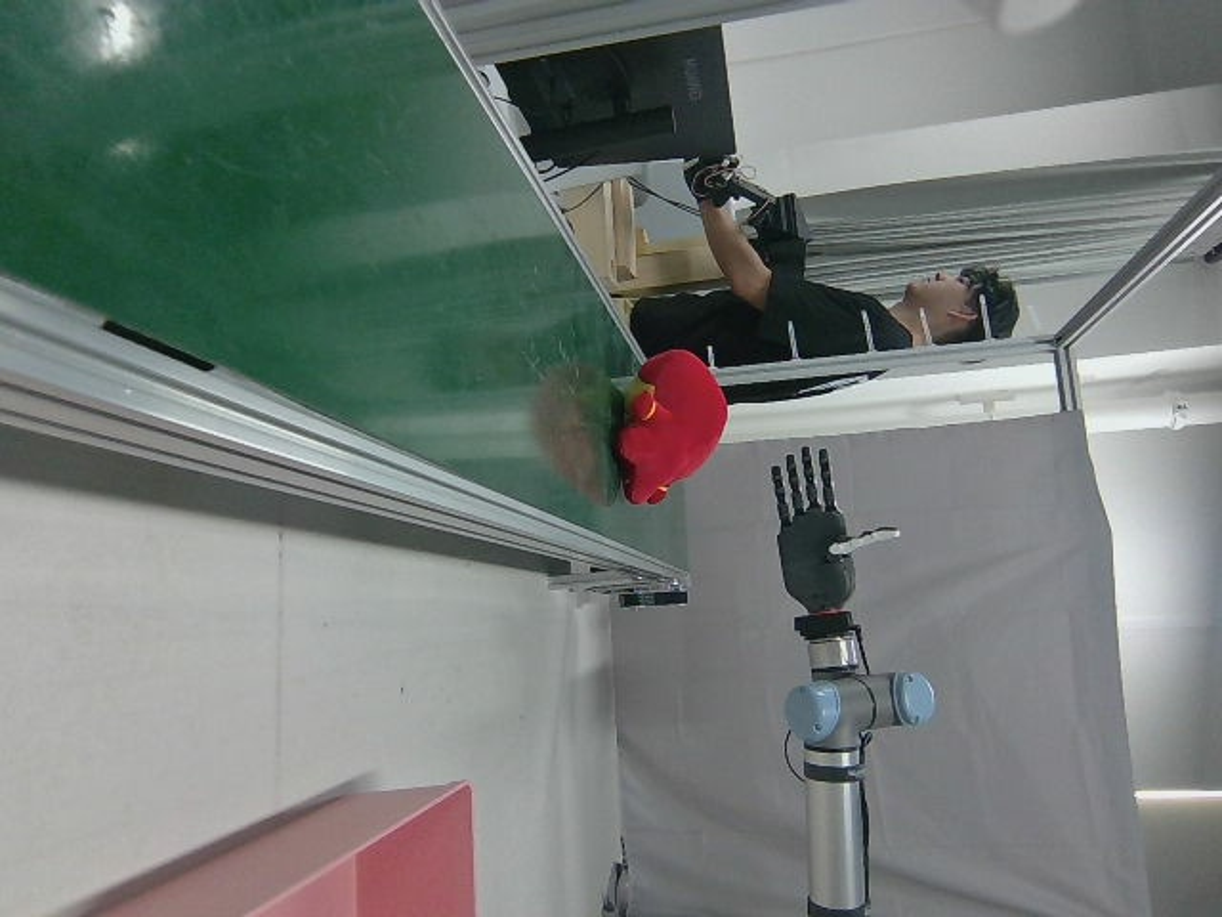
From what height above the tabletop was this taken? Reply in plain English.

The camera is at 17cm.

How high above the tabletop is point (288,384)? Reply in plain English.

Its height is 0cm.

